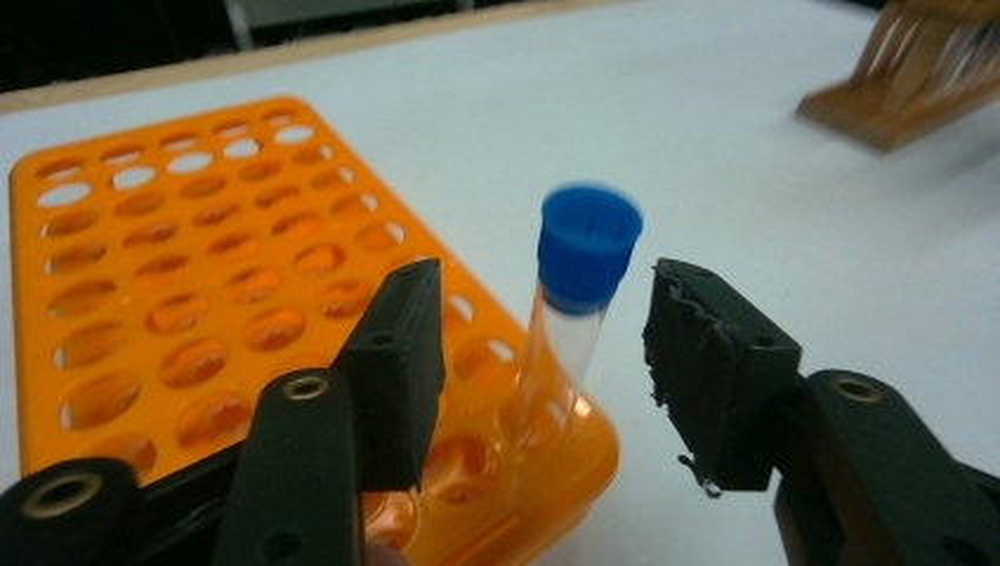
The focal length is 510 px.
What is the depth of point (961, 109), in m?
0.361
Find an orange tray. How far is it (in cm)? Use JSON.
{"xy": [213, 234], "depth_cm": 18.3}
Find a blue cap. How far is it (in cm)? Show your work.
Location: (593, 218)
Opposite edges: (580, 313), (596, 186)
Span in pixels = √((596 - 580)² + (313 - 186)²) = 128 px
Real span ≈ 2.2 cm
Distance from the camera = focal length × real span / span in pixels = 510 × 2.2 / 128 = 8.8 cm
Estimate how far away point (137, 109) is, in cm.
34.9
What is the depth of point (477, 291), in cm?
16.7
